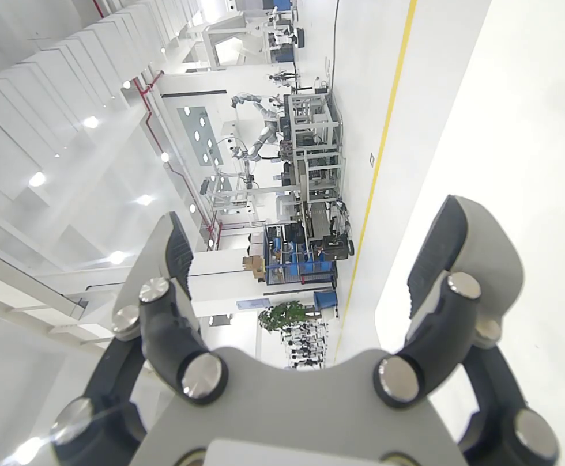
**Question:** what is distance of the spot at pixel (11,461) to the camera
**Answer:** Depth: 4.32 metres.

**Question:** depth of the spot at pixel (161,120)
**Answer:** Maybe 5.81 metres.

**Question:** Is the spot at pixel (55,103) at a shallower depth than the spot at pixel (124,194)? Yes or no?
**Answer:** yes

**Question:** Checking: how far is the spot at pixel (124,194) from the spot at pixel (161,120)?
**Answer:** The distance is about 1.89 metres.

